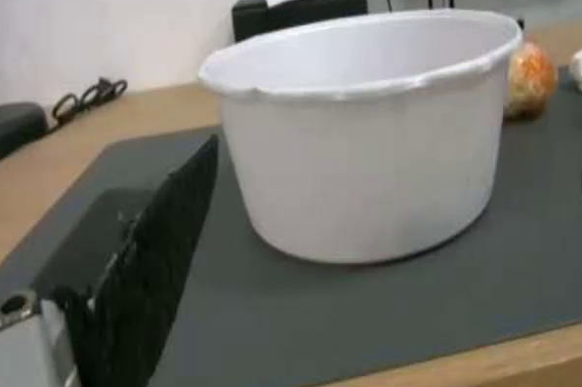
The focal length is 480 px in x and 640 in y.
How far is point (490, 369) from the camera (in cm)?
23.5
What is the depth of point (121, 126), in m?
0.618
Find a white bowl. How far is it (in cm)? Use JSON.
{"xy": [363, 120], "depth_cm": 25.4}
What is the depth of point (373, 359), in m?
0.244
